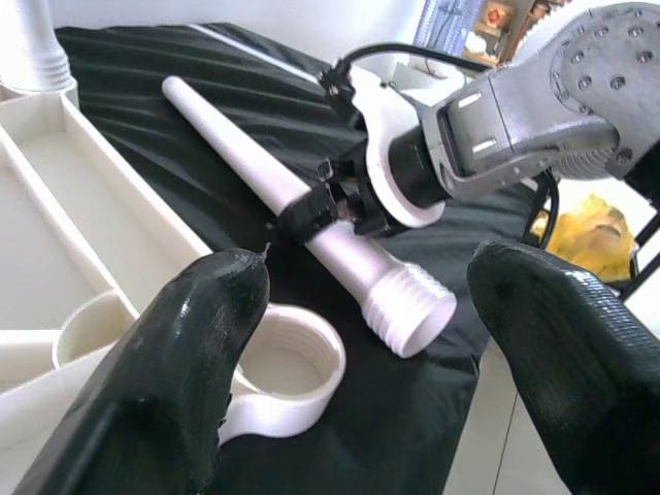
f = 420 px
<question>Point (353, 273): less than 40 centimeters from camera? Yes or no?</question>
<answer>Yes.</answer>
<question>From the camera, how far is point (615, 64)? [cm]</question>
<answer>17.8</answer>
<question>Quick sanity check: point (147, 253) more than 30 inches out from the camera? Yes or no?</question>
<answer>No.</answer>
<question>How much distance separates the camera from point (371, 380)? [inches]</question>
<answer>11.6</answer>
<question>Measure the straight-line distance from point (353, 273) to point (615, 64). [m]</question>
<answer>0.190</answer>
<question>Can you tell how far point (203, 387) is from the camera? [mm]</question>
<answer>67</answer>
